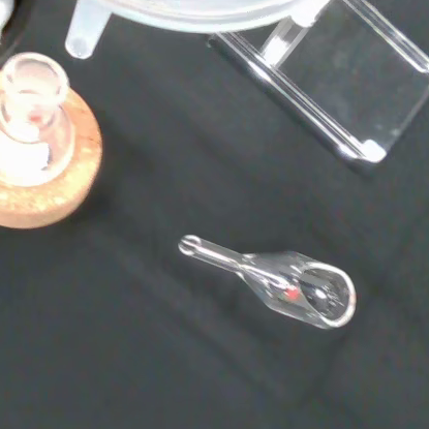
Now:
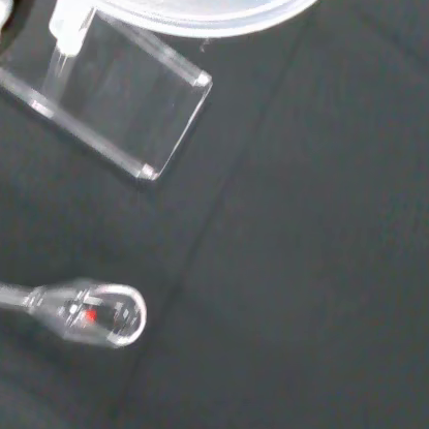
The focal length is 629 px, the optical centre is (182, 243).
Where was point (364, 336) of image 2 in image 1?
out of view
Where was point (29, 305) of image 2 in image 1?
[240, 270]
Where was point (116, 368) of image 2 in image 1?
[313, 353]
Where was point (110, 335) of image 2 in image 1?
[316, 314]
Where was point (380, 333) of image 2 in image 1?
out of view
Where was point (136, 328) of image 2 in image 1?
[343, 312]
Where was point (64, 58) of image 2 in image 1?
[294, 29]
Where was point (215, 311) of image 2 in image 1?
[423, 314]
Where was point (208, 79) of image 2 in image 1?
out of view
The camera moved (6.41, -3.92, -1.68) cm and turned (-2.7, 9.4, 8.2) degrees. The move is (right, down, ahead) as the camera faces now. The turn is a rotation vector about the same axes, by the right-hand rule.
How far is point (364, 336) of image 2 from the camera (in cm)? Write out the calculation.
Match in image 1: out of view, so can't triangulate
Estimated depth ≈ 47.8 cm
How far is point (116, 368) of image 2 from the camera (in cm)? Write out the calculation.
Match in image 1: (313, 353)
Lens distortion: small
With the camera's turn undone = (313, 353) rotated by (2.7, -9.4, -8.2) degrees = (220, 309)
Parallax in x = 220 - 116 = 104 px
Pixels from centre = 220 - 182 = 38 px
Depth = (focal length * move right - pixels from centre * move ahead) / parallax = (629 * 6.41 - 38 * (-1.68)) / 104 = (4031.89 - (-63.84)) / 104 = 4095.73 / 104 = 39.4 cm
